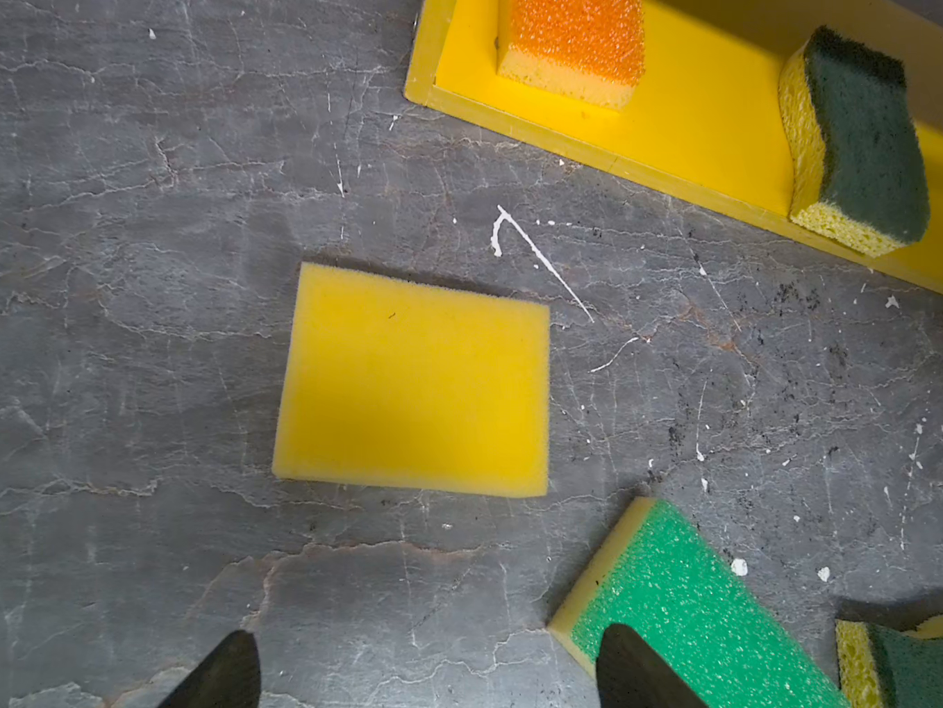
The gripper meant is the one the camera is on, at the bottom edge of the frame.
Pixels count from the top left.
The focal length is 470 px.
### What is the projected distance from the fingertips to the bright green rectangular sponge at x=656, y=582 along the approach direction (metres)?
0.072

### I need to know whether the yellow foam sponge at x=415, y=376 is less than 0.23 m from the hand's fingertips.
yes

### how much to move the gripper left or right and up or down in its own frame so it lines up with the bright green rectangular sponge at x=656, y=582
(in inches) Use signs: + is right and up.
(3.6, -2.3)

